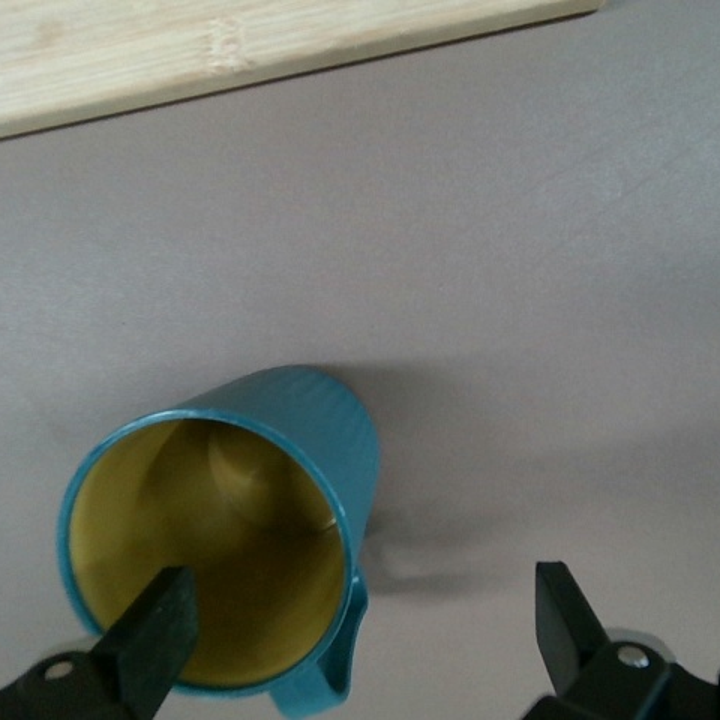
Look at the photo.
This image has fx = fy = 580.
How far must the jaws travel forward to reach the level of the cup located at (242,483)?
around 7.9cm
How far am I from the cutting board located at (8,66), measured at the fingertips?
around 22.2cm
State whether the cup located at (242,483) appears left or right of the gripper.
left
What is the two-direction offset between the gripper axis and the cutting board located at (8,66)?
left: 13.5cm, up: 16.2cm
